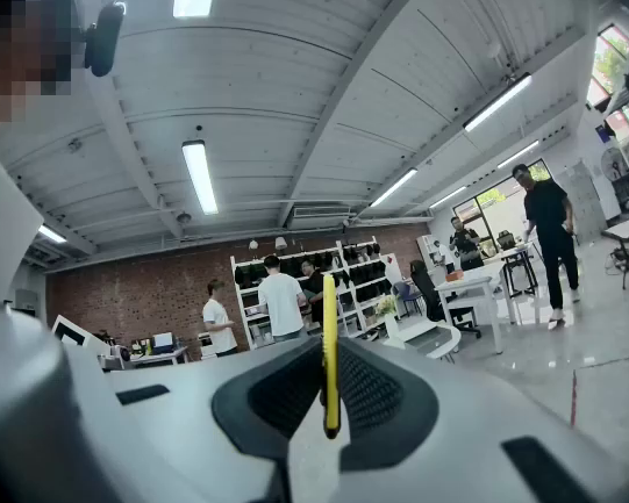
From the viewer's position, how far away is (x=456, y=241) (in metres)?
2.577

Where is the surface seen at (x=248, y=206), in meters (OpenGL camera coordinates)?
(-1.201, 0.814, -3.025)

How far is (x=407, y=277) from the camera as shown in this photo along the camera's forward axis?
4.546 meters

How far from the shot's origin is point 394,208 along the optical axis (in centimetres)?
485.1

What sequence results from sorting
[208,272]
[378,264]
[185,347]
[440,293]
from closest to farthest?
[440,293], [185,347], [208,272], [378,264]

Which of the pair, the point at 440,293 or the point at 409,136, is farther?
the point at 409,136

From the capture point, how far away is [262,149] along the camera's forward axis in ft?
6.297

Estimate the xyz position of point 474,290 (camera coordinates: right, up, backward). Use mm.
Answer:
(1778, -447, -1463)

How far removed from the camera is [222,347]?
6.184ft

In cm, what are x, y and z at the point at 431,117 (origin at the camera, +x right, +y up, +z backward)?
(159.7, 189.3, -176.1)

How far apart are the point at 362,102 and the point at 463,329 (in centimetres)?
294.6

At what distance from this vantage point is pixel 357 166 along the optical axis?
2.698 meters

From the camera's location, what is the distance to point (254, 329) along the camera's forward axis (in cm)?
239.3

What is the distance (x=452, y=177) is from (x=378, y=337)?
4.162 m

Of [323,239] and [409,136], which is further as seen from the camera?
[323,239]

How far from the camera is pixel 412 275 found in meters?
2.006

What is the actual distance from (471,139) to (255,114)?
11.989 feet

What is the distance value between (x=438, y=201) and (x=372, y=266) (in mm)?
2909

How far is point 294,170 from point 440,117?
2.287 meters

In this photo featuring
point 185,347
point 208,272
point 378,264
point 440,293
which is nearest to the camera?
point 440,293

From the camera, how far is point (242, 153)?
189.6cm

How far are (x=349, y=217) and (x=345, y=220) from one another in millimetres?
370

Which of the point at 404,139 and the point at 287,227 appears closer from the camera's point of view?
the point at 404,139
